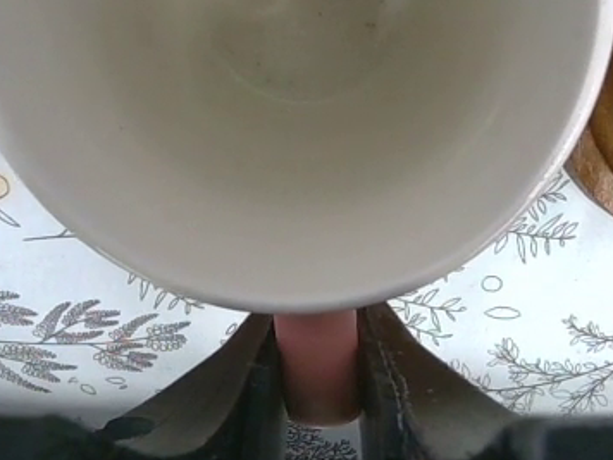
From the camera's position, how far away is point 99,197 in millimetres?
90

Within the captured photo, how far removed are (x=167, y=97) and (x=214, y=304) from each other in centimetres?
4.0

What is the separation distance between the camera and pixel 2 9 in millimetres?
83

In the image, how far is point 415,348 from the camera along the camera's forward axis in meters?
0.104

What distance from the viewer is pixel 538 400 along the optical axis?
22.7 centimetres

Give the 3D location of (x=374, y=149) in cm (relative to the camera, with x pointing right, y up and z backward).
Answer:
(1.1, 1.3, -11.0)

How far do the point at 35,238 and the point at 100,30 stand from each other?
12.6cm

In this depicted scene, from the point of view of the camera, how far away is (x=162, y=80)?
4.47 inches

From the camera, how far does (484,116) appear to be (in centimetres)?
9.5

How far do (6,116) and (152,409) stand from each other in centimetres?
4.0

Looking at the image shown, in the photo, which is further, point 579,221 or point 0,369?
point 0,369

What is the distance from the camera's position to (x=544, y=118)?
85mm

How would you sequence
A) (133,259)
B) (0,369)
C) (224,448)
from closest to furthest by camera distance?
(224,448) < (133,259) < (0,369)

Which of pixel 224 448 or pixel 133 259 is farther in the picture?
pixel 133 259

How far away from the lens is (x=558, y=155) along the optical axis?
0.273ft

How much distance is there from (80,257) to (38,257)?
0.013 meters

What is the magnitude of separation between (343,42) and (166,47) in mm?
37

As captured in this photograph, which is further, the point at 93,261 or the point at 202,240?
the point at 93,261

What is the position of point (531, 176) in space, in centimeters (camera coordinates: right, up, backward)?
(2.9, 0.7, -8.5)

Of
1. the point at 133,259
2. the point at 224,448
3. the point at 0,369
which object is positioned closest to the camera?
the point at 224,448

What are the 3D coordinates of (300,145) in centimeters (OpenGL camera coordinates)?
(-0.1, 1.5, -11.8)

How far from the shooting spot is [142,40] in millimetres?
111

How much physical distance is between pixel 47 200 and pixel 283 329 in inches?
1.77
